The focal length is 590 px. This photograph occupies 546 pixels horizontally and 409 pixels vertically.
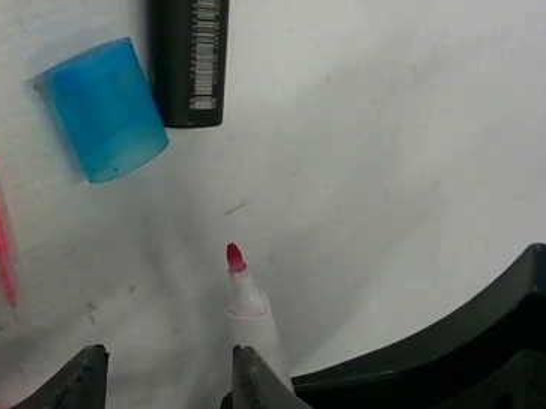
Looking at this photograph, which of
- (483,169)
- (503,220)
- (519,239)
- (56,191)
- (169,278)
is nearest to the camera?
(56,191)

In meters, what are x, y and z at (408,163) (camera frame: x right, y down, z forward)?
(0.063, -0.019, 0.288)

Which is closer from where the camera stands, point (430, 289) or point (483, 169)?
point (430, 289)

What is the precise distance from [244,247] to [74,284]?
0.07 meters

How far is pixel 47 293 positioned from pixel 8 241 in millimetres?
21

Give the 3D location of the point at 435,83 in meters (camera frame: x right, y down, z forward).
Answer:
(0.077, -0.057, 0.296)

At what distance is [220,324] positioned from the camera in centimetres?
20.9

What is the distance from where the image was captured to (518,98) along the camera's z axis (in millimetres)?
371

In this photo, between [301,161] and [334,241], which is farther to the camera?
[334,241]

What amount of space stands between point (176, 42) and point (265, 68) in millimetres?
50

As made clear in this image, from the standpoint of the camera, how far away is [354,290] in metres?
0.27

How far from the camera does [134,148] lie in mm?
156

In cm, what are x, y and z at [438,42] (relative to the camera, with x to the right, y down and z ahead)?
(7.6, -7.5, 29.1)

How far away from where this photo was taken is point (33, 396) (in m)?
0.10

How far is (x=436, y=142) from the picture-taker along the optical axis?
305 millimetres

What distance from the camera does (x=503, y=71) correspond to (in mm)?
349

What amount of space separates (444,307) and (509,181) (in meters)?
0.10

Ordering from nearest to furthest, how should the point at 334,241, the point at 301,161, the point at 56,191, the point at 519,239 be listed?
the point at 56,191
the point at 301,161
the point at 334,241
the point at 519,239

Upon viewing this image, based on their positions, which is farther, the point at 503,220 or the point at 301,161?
the point at 503,220

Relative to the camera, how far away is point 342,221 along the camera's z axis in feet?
0.84

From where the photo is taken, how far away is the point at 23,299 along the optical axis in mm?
150

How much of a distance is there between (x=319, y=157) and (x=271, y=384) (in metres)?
0.14

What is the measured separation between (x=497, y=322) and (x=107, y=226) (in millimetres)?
107
